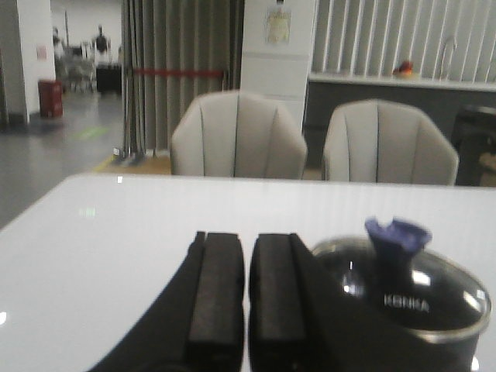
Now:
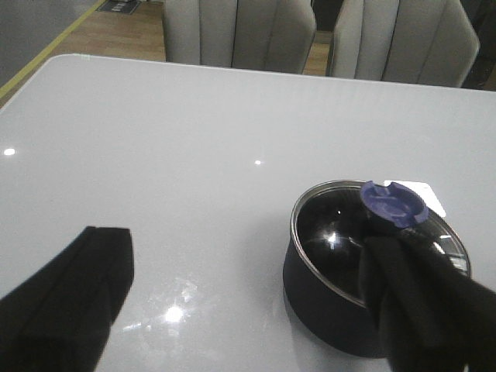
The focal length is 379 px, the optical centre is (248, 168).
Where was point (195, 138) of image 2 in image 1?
[201, 228]
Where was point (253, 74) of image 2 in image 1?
[253, 181]
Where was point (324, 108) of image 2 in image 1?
[323, 204]
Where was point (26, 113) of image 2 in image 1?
[41, 215]
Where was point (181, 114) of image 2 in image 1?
[188, 211]
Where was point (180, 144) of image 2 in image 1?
[187, 233]
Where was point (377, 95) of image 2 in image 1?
[371, 193]
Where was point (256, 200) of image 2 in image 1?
hidden
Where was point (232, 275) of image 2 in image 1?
hidden
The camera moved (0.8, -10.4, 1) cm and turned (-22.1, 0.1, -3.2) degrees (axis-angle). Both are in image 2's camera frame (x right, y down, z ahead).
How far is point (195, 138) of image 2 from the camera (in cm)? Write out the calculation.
In image 1: (201, 228)
Lens distortion: small
With the camera's turn undone = (201, 228) rotated by (22.1, -0.1, 3.2) degrees = (200, 77)
Disparity in y = 77 - 138 = -61 px
Pixels from centre = 77 - 168 = -91 px
Depth = (focal length · move down - pixels from centre · move ahead) / disparity = (379 · (-10.4) - (-91) · 1) / (-61) = (-3941.6 - (-91)) / (-61) = -3850.6 / (-61) = 63.1 cm
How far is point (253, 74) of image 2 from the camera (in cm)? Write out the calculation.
In image 1: (253, 181)
Lens distortion: small
With the camera's turn undone = (253, 181) rotated by (22.1, -0.1, 3.2) degrees = (256, 29)
Disparity in y = 29 - 74 = -45 px
Pixels from centre = 29 - 168 = -139 px
Depth = (focal length · move down - pixels from centre · move ahead) / disparity = (379 · (-10.4) - (-139) · 1) / (-45) = (-3941.6 - (-139)) / (-45) = -3802.6 / (-45) = 84.5 cm
